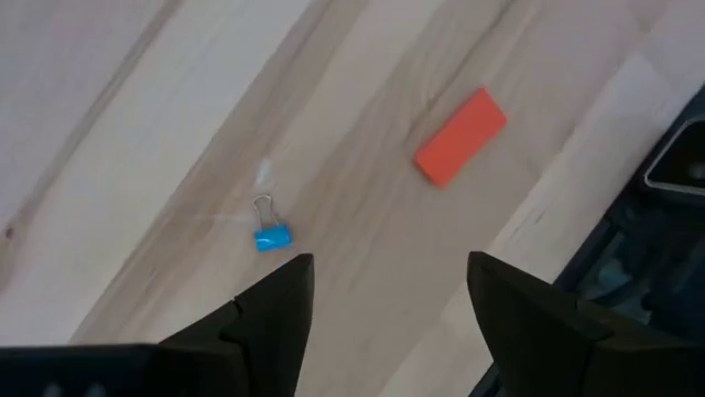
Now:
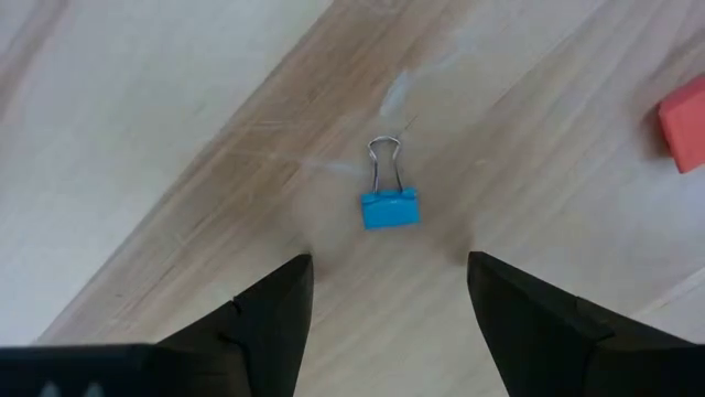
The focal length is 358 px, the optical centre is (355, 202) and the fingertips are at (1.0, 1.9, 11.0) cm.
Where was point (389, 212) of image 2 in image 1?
[272, 239]
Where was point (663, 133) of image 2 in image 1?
[426, 170]
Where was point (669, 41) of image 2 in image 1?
[408, 121]
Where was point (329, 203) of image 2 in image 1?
[236, 240]
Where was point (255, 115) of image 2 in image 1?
[182, 196]
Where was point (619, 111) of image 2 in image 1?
[395, 161]
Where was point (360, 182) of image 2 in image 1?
[252, 224]
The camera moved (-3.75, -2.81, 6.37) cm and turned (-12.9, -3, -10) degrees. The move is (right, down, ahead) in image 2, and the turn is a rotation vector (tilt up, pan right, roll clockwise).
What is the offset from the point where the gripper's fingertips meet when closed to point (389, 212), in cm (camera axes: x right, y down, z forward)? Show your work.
In image 1: (272, 239)
Lens distortion: small
With the camera's turn undone = (272, 239) rotated by (12.9, 3, 10) degrees = (293, 145)
Parallax in x = 293 − 389 = -96 px
Pixels from centre = 293 − 355 = -62 px
Depth = (focal length × move right − pixels from centre × move ahead) ÷ parallax = (358 × (-3.75) − (-62) × 6.37) ÷ (-96) = (-1342.5 − (-394.94)) ÷ (-96) = -947.56 ÷ (-96) = 9.9 cm
Right of the camera = (x − centre x) × depth ÷ focal length = (389 − 355) × 9.9 ÷ 358 = 0.9 cm
Down from the camera = (y − centre y) × depth ÷ focal length = (212 − 202) × 9.9 ÷ 358 = 0.3 cm
From the fingertips = (right, down, depth) − fingertips = (0.9, 0.3, 9.9) − (1.0, 1.9, 11.0) = (-0.1, -1.6, -1.1) cm
Between the fingers? no
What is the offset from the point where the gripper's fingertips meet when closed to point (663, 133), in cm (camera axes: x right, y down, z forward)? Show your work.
In image 1: (426, 170)
Lens distortion: small
With the camera's turn undone = (426, 170) rotated by (12.9, 3, 10) degrees = (461, 101)
Parallax in x = 461 − 663 = -202 px
Pixels from centre = 461 − 355 = 106 px
Depth = (focal length × move right − pixels from centre × move ahead) ÷ parallax = (358 × (-3.75) − 106 × 6.37) ÷ (-202) = (-1342.5 − 675.22) ÷ (-202) = -2017.72 ÷ (-202) = 10.0 cm
Right of the camera = (x − centre x) × depth ÷ focal length = (663 − 355) × 10.0 ÷ 358 = 8.6 cm
Down from the camera = (y − centre y) × depth ÷ focal length = (133 − 202) × 10.0 ÷ 358 = -1.9 cm
From the fingertips = (right, down, depth) − fingertips = (8.6, -1.9, 10.0) − (1.0, 1.9, 11.0) = (7.6, -3.8, -1.0) cm
Between the fingers? no
